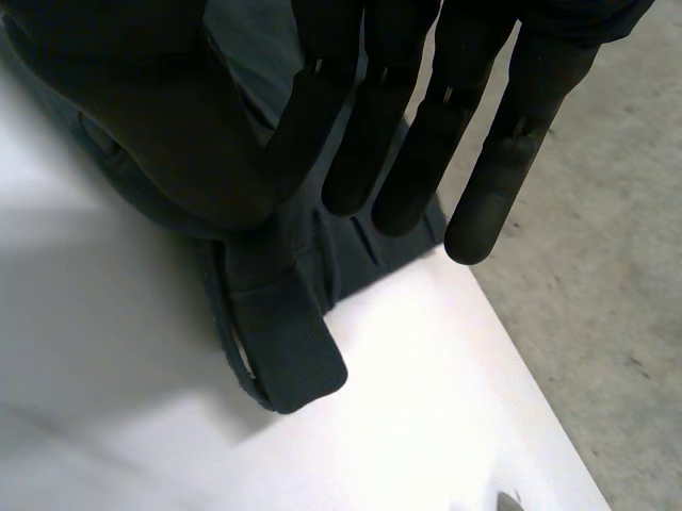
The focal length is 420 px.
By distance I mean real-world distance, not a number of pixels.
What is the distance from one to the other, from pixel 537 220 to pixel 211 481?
1.602 ft

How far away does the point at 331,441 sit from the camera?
180mm

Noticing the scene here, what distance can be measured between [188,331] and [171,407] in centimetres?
2.8

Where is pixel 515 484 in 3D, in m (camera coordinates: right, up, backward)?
(0.129, -0.169, -0.302)

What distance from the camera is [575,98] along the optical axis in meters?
0.484

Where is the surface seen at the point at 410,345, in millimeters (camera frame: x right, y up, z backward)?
(51, -65, -290)

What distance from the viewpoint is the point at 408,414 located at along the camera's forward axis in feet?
0.779

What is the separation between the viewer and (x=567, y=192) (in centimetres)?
49.4

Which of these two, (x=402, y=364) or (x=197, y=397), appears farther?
(x=402, y=364)

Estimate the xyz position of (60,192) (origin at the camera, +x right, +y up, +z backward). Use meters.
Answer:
(-0.094, 0.020, -0.142)

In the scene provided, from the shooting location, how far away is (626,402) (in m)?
0.477

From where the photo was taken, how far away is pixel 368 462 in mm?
191

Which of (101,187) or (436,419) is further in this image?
(436,419)

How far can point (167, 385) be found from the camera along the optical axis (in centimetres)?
13.6

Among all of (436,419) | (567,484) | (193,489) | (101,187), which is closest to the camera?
(193,489)

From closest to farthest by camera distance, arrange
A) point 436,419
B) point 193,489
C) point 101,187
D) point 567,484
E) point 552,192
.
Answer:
point 193,489 < point 101,187 < point 436,419 < point 567,484 < point 552,192

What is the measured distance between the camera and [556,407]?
0.512 m

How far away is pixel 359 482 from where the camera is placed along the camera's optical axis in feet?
0.591

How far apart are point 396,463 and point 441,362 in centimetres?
12.0

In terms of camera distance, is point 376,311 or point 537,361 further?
point 537,361

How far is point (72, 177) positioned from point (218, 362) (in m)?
0.085

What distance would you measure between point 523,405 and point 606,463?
0.170 metres
